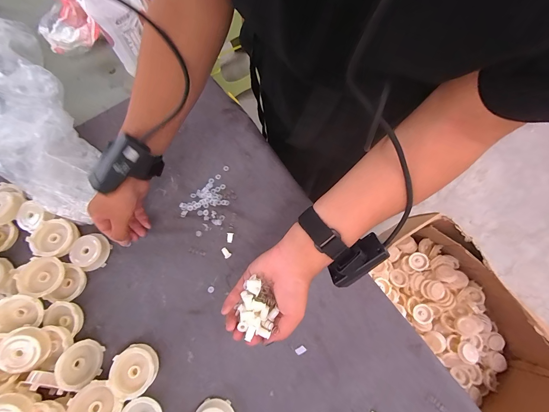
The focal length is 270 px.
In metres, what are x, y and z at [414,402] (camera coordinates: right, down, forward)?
(0.189, 0.265, 0.361)

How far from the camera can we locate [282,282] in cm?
29.6

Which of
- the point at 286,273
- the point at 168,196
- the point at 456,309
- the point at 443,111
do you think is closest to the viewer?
the point at 443,111

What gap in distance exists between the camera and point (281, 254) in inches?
11.89

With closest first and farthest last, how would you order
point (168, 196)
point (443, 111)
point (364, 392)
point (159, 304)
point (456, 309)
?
point (443, 111)
point (364, 392)
point (159, 304)
point (168, 196)
point (456, 309)

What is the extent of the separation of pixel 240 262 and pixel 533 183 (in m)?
1.410

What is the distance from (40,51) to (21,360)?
0.562m

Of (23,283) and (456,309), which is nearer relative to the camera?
(23,283)

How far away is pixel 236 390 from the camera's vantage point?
0.371m

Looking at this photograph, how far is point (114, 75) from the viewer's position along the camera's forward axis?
54.7 centimetres

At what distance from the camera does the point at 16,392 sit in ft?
1.084

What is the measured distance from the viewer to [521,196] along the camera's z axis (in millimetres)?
1140

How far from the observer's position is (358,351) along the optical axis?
384mm

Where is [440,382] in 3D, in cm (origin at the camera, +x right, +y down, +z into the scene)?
(22.8, 24.2, 36.7)

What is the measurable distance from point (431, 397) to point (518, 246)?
3.538ft

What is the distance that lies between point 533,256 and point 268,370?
1.326 m

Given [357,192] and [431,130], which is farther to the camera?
[357,192]

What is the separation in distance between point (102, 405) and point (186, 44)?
17.81 inches

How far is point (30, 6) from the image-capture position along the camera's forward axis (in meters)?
0.635

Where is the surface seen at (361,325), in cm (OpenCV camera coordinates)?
(12.8, 17.7, 39.5)

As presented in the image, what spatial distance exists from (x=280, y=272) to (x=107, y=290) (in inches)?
11.55

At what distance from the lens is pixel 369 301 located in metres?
0.403

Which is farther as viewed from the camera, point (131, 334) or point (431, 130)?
point (131, 334)
